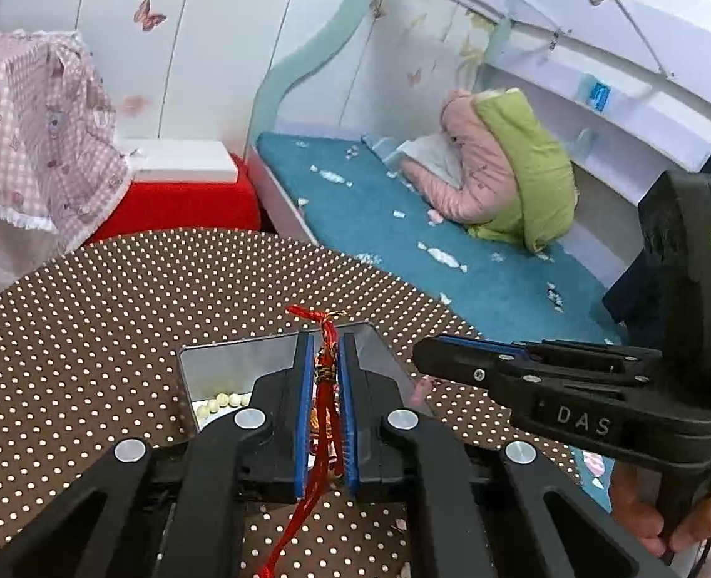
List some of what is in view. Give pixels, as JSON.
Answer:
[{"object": "red-cord bracelet", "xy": [326, 394]}]

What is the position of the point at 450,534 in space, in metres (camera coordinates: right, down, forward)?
(0.016, 0.041, 0.053)

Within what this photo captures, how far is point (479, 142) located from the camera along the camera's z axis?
1272 millimetres

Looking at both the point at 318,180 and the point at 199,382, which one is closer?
the point at 199,382

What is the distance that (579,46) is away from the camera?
4.260 ft

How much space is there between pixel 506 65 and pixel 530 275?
1.187 m

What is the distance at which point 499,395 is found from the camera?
13.8cm

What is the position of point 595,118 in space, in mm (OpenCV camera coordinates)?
(1057, -692, 1297)

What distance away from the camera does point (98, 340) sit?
0.261 meters

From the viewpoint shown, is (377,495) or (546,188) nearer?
(377,495)

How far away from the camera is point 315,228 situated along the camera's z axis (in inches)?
42.26

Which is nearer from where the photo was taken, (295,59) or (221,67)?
(221,67)

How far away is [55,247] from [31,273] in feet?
1.863

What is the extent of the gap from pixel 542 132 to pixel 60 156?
66.01 inches

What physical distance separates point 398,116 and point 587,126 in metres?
0.914

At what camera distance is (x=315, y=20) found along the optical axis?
4.097 feet

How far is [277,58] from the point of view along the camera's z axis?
4.260 feet

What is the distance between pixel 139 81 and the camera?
109.7cm
